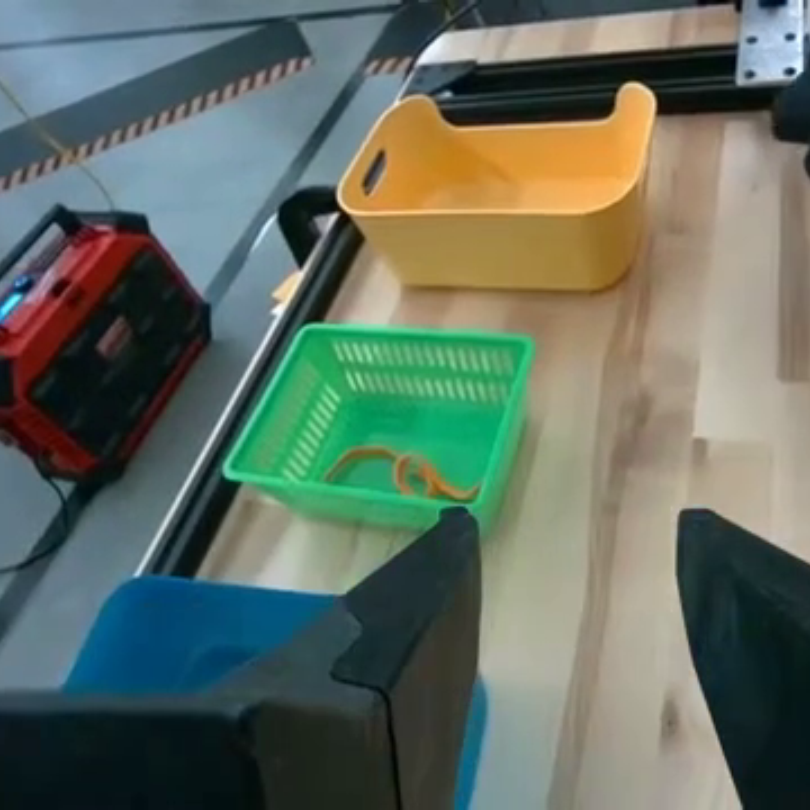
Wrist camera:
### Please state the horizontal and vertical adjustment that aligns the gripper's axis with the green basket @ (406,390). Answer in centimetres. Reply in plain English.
To center the green basket @ (406,390) on the tool axis, the gripper moves 8.0 cm to the left and 8.9 cm down.

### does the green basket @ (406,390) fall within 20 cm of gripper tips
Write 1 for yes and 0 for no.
0

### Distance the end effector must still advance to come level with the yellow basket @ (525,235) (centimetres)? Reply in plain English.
Projected onto the approach axis, the distance from the fingertips to the yellow basket @ (525,235) comes to 36.5 cm.

